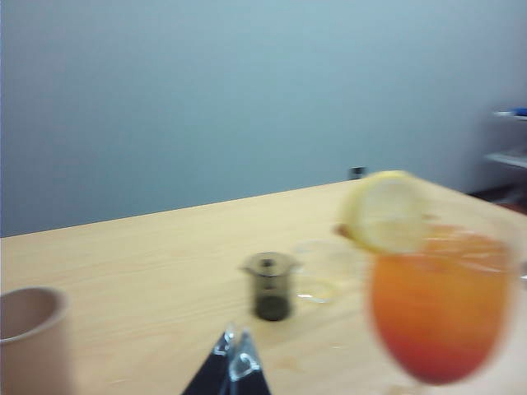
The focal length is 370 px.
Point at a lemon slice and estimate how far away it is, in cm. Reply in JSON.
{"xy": [383, 213], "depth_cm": 20.4}
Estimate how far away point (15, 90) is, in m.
1.39
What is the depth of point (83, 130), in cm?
154.4
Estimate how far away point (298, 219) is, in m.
0.72
